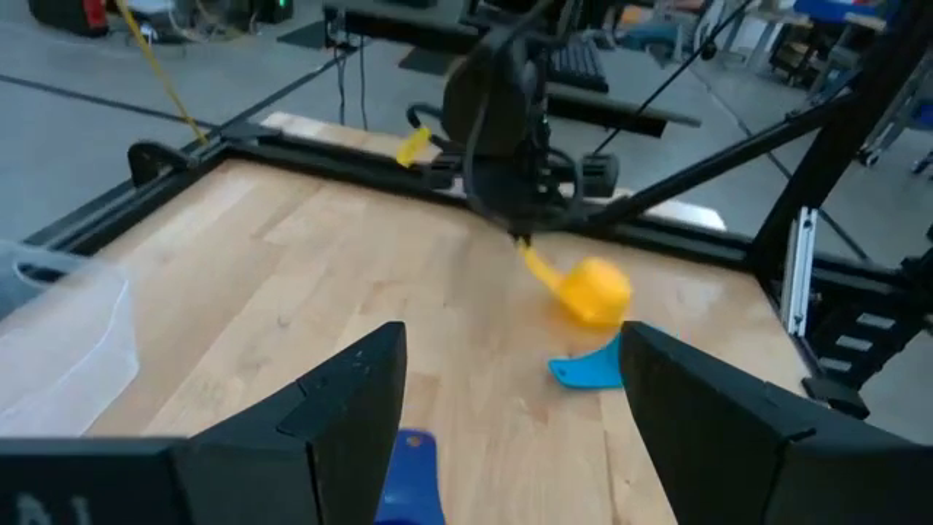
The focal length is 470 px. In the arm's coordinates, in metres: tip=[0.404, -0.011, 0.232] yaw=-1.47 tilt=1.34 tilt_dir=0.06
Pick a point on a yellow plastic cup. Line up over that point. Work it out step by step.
Yellow plastic cup: at (594, 289)
Spot straight below the gripper: below the image
Offset right in the image ≈ 0.148 m
Offset up in the image ≈ 0.308 m
Image right, in the arm's axes = (cos(yaw), sin(yaw)) = (cos(-1.47), sin(-1.47)) = (0.101, -0.995)
Image up, in the arm's axes = (-sin(yaw), cos(yaw)) = (0.995, 0.101)
Move = offset right × image right + offset up × image up = 0.148 × (0.101, -0.995) + 0.308 × (0.995, 0.101) = (0.321, -0.116) m
Target = tip + move = (0.404, -0.011) + (0.321, -0.116) = (0.725, -0.127) m
Distance to move = √(0.321² + (-0.116)²) = 0.341 m
Lined up already (within 0.02 m)? 0.341 ≥ 0.02, so no
